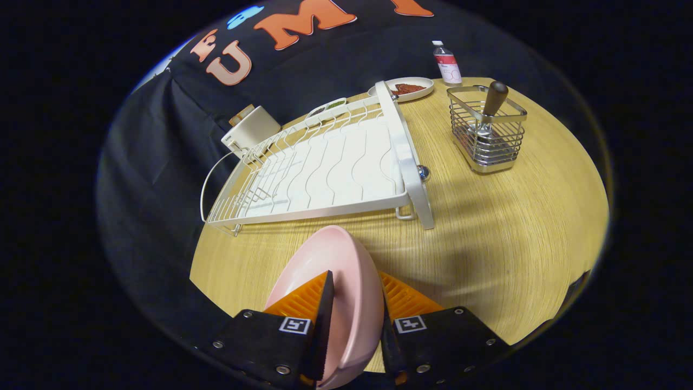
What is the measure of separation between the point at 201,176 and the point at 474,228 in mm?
1123

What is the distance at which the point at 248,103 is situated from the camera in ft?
2.06

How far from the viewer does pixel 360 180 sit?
257 millimetres

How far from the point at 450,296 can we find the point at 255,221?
0.27 meters

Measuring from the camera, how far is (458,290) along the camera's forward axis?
0.12 metres

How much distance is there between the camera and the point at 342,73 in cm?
49.0

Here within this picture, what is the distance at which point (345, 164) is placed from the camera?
291 millimetres

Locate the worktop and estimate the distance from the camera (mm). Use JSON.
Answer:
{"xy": [487, 233], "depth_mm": 142}

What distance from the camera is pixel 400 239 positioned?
0.606ft

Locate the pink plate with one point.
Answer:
(339, 280)

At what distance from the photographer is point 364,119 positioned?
0.36 meters

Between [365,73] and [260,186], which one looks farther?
[365,73]

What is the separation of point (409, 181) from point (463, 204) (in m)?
0.10

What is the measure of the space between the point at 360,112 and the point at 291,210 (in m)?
0.33

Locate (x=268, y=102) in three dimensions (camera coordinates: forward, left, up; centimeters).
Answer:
(62.5, 37.8, 52.7)

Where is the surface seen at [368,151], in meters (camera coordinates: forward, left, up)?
(0.286, -0.031, 0.098)

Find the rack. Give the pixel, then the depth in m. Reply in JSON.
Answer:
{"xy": [325, 173], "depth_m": 0.301}

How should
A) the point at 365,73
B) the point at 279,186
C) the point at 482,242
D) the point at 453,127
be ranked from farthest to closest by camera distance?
the point at 365,73, the point at 279,186, the point at 453,127, the point at 482,242

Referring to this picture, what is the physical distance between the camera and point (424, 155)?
24.1 cm

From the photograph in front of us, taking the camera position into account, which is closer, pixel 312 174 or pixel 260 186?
pixel 312 174
